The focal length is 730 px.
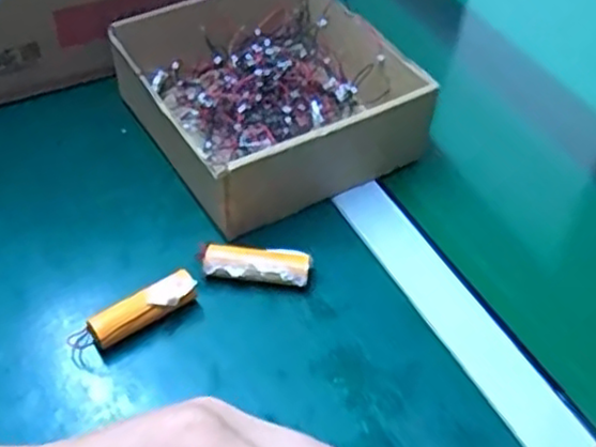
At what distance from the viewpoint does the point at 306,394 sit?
17.47 inches

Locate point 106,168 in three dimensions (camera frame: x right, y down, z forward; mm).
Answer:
(-151, -43, 575)

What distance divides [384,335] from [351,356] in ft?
0.10

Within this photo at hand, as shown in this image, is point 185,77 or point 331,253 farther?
point 185,77

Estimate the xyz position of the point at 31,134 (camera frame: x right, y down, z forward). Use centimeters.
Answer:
(-22.2, -7.5, 60.7)

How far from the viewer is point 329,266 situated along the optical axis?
522 millimetres

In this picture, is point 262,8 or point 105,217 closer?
point 105,217

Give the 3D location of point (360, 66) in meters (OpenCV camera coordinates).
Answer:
(0.052, -0.131, 0.617)

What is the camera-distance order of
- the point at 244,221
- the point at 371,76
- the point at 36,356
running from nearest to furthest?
the point at 36,356 → the point at 244,221 → the point at 371,76

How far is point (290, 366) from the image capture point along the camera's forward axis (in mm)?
455

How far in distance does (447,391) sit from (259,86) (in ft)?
0.97

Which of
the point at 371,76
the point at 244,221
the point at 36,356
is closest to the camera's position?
the point at 36,356

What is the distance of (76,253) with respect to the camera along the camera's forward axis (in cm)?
51.7

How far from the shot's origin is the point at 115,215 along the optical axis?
0.54 meters

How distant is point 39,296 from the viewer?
1.614 feet

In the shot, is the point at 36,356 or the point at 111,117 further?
the point at 111,117

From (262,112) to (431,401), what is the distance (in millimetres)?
274

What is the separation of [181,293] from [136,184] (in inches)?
4.91

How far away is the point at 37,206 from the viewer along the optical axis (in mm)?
545

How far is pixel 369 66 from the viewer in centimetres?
60.4

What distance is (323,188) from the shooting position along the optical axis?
553 mm

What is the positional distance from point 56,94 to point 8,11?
0.295ft
